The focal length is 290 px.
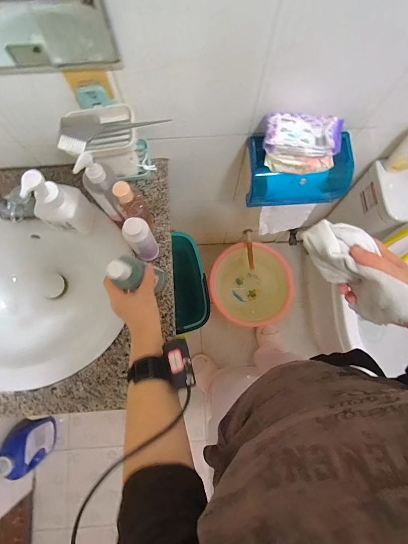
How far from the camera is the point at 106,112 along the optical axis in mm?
517

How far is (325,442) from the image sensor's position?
0.223 meters

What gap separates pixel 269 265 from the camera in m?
1.408

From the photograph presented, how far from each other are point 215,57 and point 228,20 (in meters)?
0.060

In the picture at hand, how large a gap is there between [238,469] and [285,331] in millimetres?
1128

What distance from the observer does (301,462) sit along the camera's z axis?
210 mm

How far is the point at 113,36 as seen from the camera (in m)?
0.426

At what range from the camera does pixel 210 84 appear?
533 mm

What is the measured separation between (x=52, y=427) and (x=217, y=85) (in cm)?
138.0

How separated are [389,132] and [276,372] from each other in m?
0.706

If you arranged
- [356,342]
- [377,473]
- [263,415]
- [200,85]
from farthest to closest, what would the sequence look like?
[356,342] → [200,85] → [263,415] → [377,473]

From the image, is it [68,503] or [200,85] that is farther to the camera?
[68,503]

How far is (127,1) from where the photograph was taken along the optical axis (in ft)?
1.266

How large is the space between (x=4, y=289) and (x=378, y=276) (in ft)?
2.598

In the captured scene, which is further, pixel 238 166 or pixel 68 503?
pixel 68 503

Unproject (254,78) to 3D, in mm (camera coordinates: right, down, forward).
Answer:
(89, -338, 516)

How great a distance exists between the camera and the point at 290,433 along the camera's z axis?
0.238m

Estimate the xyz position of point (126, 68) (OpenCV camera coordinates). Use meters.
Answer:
(-0.126, -0.329, 0.475)

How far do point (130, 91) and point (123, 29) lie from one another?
101mm

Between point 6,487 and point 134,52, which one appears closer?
point 134,52

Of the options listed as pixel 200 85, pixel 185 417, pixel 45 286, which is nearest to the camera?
pixel 200 85

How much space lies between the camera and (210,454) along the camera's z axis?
42.8 centimetres

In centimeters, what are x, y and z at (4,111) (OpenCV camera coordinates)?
(-39.4, -31.7, 57.8)
